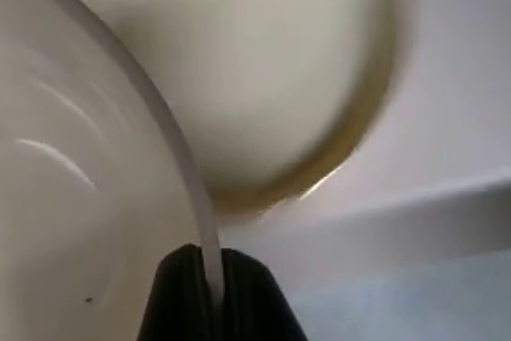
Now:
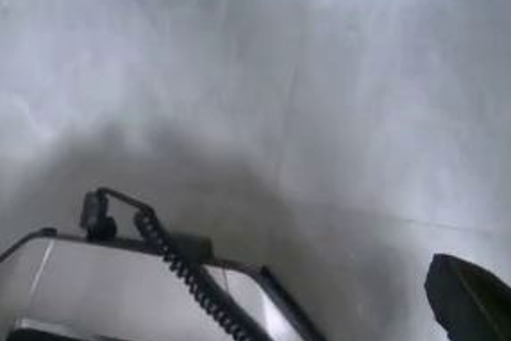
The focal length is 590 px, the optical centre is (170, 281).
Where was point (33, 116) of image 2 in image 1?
out of view
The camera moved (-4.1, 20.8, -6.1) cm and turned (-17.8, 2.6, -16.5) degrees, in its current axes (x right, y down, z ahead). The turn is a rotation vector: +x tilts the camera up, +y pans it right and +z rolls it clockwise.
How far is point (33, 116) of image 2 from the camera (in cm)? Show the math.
Match in image 1: out of view, so can't triangulate
Depth by eye ≈ 83.0 cm
